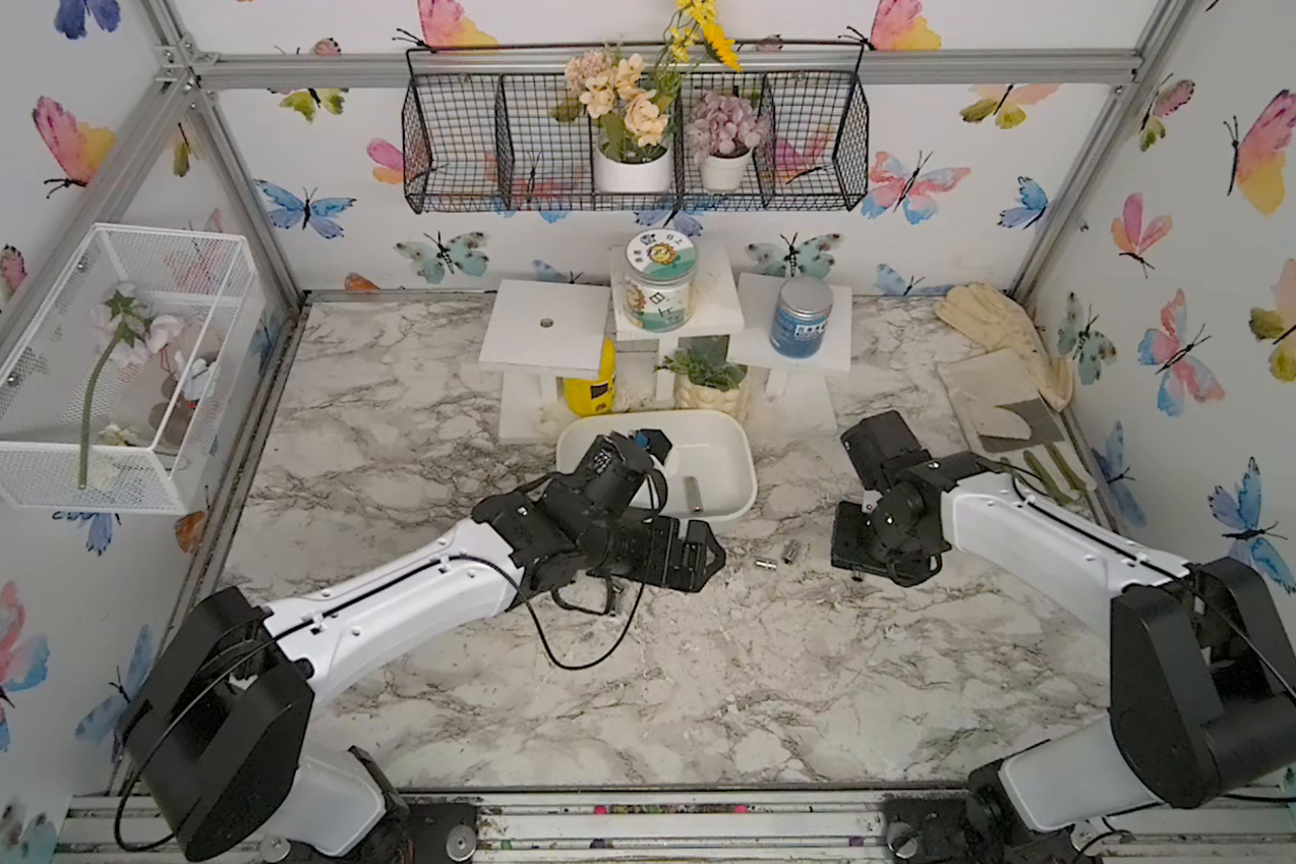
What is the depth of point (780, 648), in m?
0.884
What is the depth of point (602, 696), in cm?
85.0
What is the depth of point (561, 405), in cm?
107.9
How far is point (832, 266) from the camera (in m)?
1.234
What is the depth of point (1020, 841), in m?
0.648
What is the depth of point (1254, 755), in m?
0.444
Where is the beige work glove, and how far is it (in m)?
(988, 312), 1.205 m
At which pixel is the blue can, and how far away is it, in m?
(804, 305), 0.899 m
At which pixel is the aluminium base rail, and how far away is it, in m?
(840, 833), 0.767 m
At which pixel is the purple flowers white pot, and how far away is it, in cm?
(722, 131), 91.2 cm
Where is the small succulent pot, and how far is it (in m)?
(701, 385), 1.000 m
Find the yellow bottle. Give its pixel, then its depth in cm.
(597, 397), 102.7 cm
